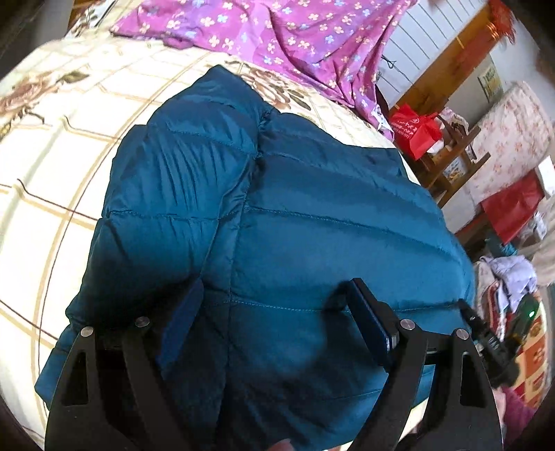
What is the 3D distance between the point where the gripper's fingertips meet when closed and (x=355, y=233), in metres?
0.062

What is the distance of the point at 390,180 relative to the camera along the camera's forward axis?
187mm

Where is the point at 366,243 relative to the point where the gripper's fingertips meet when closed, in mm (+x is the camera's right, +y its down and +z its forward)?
(61, -24, 3)

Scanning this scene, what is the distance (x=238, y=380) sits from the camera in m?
0.074

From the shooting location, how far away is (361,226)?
13.8 cm

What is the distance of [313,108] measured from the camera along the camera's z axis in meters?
0.474

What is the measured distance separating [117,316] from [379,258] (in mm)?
153

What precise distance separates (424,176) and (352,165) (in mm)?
1185

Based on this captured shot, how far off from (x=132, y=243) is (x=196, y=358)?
5.6 centimetres

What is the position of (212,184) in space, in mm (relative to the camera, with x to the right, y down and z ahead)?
(-33, -23, 108)

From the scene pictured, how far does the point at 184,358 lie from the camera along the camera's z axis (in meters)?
0.072

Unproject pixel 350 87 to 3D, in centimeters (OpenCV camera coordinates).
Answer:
(35.5, -65.6, 80.1)

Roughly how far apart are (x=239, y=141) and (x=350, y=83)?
1.012m

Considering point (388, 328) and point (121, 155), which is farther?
point (121, 155)

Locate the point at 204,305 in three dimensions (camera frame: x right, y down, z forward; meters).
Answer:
(-0.033, 0.037, 0.091)

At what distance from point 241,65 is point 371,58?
67.5cm

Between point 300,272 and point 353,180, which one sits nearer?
point 300,272

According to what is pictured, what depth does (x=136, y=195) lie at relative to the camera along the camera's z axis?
78 mm

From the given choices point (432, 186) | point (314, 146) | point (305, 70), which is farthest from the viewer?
point (432, 186)

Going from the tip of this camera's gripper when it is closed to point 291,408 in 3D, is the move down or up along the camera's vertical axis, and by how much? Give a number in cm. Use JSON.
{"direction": "down", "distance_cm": 4.7}

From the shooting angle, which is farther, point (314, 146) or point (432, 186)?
point (432, 186)

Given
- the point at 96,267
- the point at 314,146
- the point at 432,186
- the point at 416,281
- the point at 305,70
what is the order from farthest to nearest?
the point at 432,186 → the point at 305,70 → the point at 314,146 → the point at 416,281 → the point at 96,267

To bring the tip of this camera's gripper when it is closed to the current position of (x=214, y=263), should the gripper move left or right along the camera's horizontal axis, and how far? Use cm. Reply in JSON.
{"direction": "left", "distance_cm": 3.0}

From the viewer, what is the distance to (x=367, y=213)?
0.145 m

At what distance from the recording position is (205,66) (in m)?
0.349

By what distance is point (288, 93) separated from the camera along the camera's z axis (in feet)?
1.512
